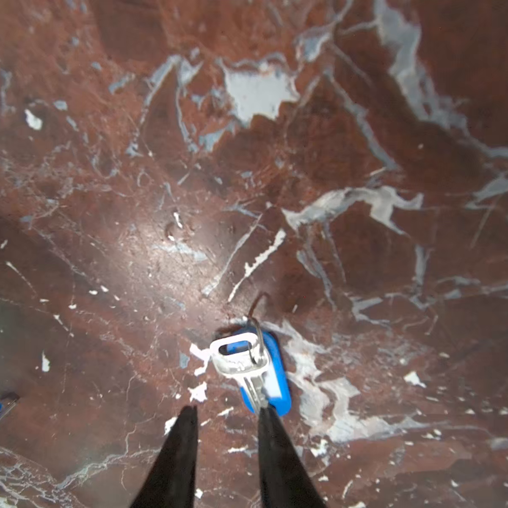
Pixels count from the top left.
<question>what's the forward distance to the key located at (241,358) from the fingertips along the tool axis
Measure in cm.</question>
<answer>The key located at (241,358) is 2.9 cm ahead.</answer>
